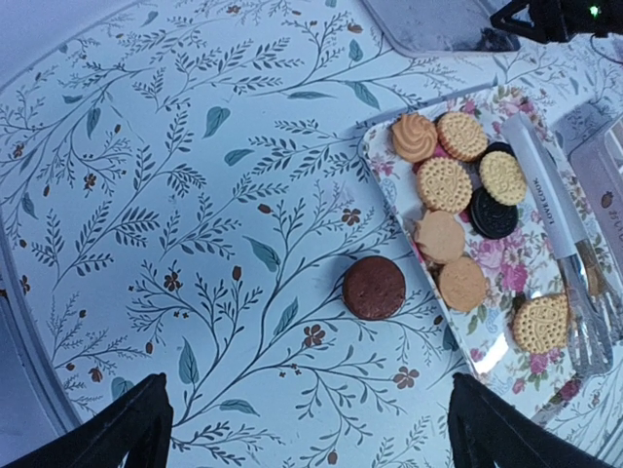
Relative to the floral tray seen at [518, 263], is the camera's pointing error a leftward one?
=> yes
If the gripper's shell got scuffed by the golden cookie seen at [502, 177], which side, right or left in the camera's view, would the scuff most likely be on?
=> right
